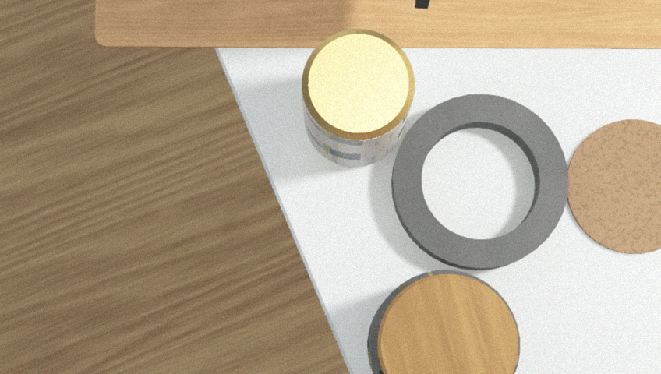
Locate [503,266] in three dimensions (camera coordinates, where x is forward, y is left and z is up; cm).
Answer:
(94.6, -11.2, -5.1)

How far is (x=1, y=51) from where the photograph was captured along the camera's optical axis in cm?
183.9

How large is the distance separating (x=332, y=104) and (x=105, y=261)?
1.011 metres

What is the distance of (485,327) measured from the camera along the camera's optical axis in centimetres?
85.4

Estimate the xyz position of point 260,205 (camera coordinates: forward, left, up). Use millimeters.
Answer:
(1816, 86, -23)

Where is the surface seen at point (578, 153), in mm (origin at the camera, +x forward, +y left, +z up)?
(961, -163, 22)

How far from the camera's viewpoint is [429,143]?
3.088 ft

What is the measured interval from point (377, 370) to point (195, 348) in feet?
3.113

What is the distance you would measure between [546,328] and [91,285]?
957 millimetres

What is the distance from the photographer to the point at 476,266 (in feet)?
3.056

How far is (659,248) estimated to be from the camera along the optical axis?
95.3 cm

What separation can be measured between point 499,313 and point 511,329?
0.039 ft

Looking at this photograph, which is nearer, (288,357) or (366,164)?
(366,164)

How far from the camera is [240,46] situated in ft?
3.184

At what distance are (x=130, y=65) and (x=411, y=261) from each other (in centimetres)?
95.3

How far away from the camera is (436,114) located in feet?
3.095

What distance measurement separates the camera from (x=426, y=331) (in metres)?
0.854

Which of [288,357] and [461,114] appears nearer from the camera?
[461,114]

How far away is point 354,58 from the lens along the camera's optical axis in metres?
0.848

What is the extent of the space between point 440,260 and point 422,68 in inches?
5.06

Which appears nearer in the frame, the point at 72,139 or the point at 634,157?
the point at 634,157
